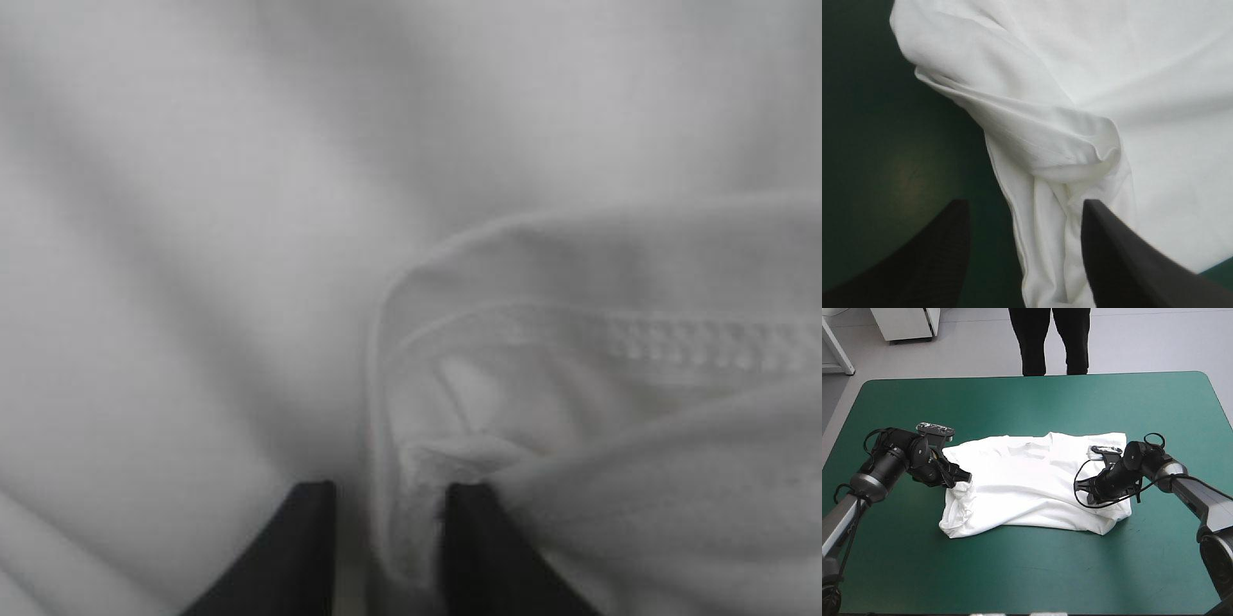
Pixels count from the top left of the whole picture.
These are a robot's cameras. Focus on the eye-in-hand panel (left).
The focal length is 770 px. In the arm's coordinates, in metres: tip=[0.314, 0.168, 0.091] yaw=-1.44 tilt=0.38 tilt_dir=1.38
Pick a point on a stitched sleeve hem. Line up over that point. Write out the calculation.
Stitched sleeve hem: pixel (696, 335)
Where the gripper would land: (400, 523)
Gap right in the image ≈ 0.042 m
Gap up in the image ≈ 0.035 m
Image right, in the arm's axes = (cos(yaw), sin(yaw)) = (cos(-1.44), sin(-1.44)) = (0.130, -0.991)
Image up, in the arm's axes = (-sin(yaw), cos(yaw)) = (0.991, 0.130)
Move = gap right × image right + gap up × image up = 0.042 × (0.130, -0.991) + 0.035 × (0.991, 0.130) = (0.040, -0.037) m
Target = tip + move = (0.314, 0.168) + (0.040, -0.037) = (0.354, 0.131) m
Distance to move = √(0.040² + (-0.037)²) = 0.054 m
Lined up already (within 0.02 m)? 0.054 ≥ 0.02, so no
